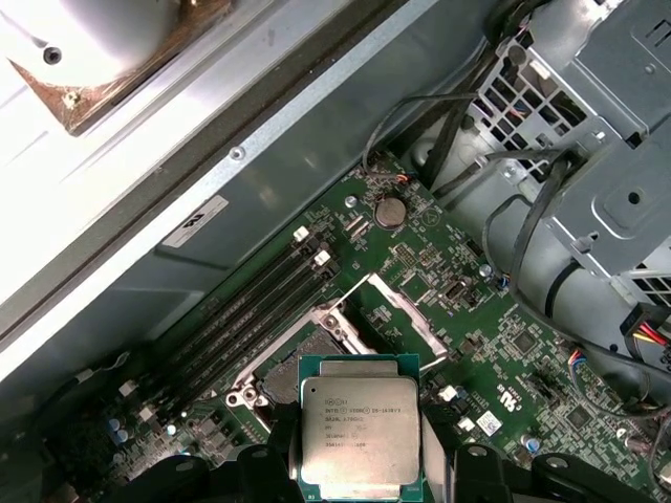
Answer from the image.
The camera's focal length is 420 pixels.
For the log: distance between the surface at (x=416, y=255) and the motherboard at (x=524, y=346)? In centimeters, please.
9.3 centimeters
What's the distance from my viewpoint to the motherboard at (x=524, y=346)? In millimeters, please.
271 millimeters
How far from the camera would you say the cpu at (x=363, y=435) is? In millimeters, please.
144 millimeters
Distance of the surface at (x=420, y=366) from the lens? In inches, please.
10.7 inches
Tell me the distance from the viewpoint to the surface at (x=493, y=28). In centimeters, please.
23.3 centimeters
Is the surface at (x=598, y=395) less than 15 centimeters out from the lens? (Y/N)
N
